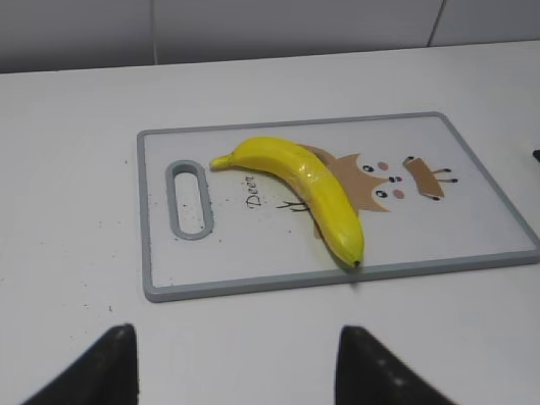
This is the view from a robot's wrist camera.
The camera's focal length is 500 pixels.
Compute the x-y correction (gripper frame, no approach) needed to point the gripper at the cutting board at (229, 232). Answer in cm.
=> Left by 0.1 centimeters, down by 9.4 centimeters
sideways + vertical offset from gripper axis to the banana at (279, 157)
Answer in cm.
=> Right by 4.6 centimeters, down by 3.8 centimeters
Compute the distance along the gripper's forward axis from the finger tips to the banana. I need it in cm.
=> 37.2 centimeters
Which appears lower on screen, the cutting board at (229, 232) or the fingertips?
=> The fingertips
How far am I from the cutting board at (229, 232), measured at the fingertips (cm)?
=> 33.1 centimeters
